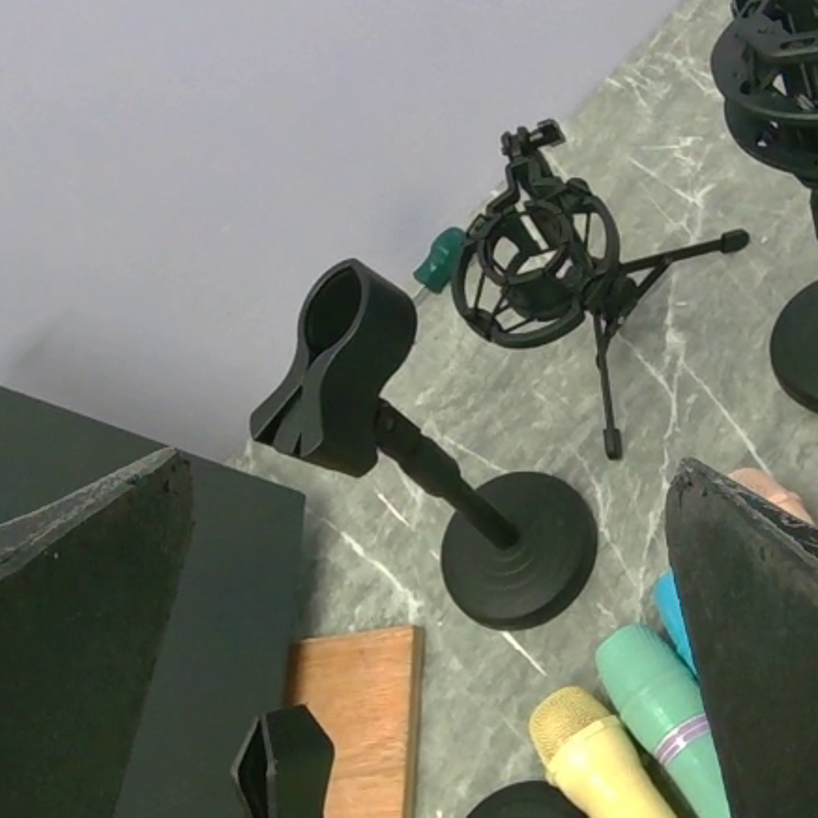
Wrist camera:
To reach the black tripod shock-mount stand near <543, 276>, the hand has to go right.
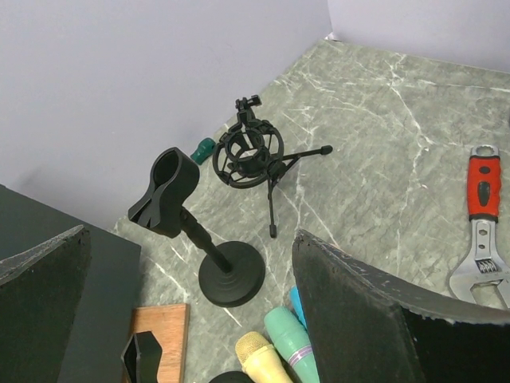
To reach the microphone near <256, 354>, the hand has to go right.
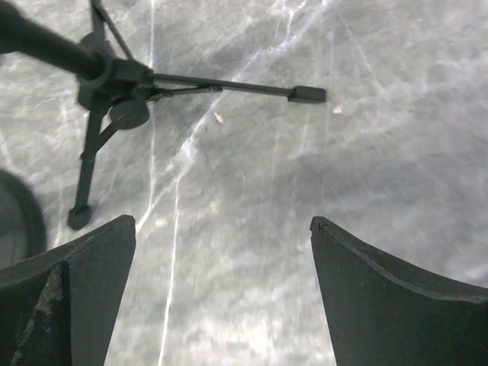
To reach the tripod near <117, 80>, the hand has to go left.
